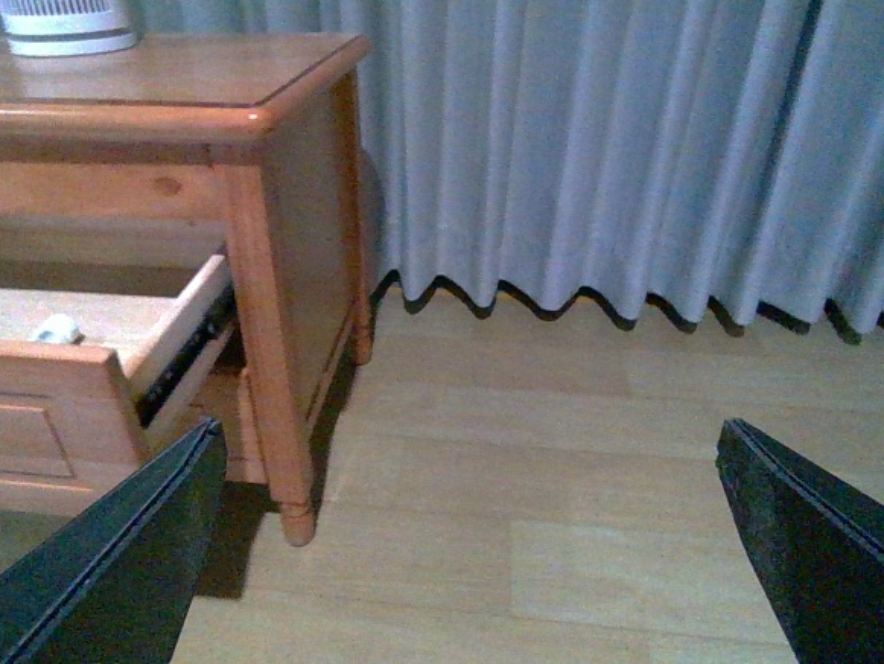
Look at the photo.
the nightstand at 283,236 side-to-side offset from the fingertips	125 millimeters left.
the nightstand at 283,236 approach-axis distance ahead of gripper	402 millimeters.
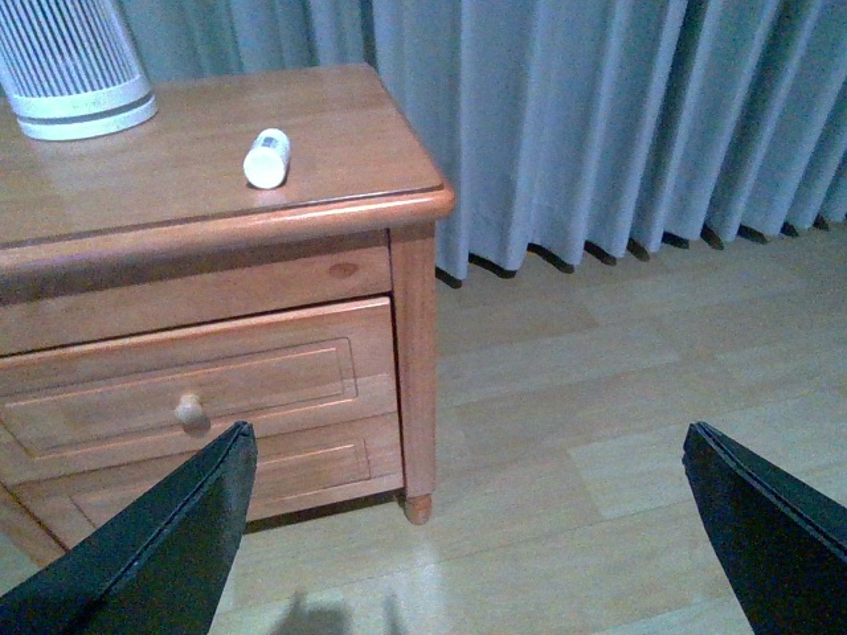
the drawer at 185,384 side-to-side offset from the fingertips	216 millimeters left.
the drawer at 185,384 approach-axis distance ahead of gripper	293 millimeters.
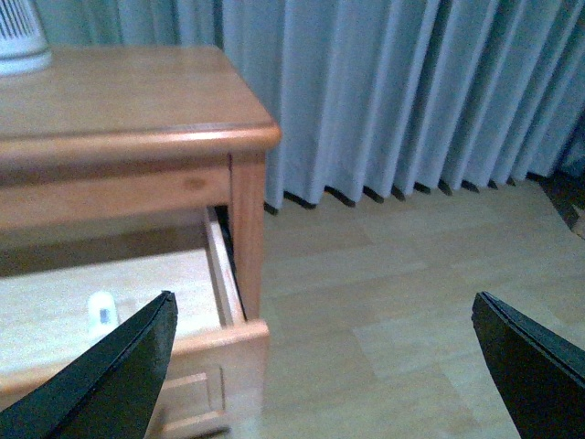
the drawer at 196,347 side-to-side offset from the fingertips	80 millimeters left.
the drawer at 196,347 approach-axis distance ahead of gripper	113 millimeters.
